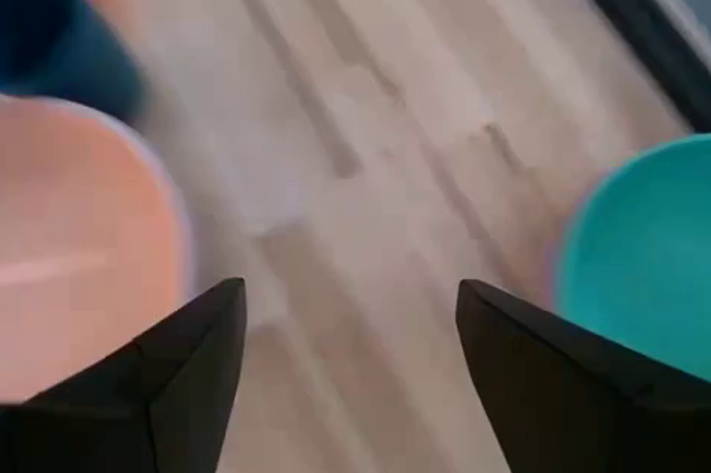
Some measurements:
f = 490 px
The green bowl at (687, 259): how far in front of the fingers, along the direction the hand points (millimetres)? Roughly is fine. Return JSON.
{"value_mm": 160}
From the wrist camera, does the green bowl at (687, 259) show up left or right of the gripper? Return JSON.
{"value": "right"}
